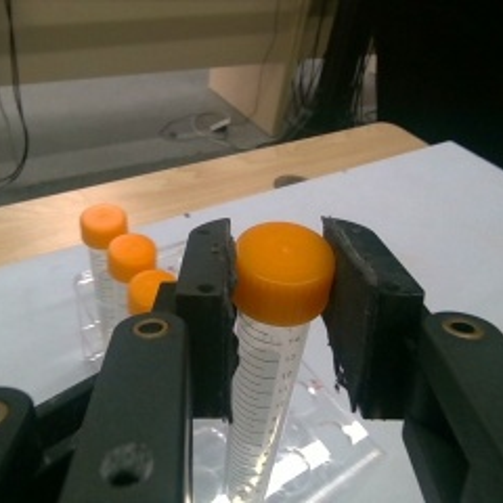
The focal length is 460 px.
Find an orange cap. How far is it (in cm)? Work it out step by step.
Location: (101, 219)
Edge pixels: (80, 226), (126, 226)
Apparent size = 126 - 80 = 46 px
Physical size ≈ 2.0 cm
Depth = focal length * physical size / apparent size = 460 * 2.0 / 46 = 20.0 cm
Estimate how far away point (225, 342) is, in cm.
7.7
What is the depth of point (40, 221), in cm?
41.2
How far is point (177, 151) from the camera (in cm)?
180.5
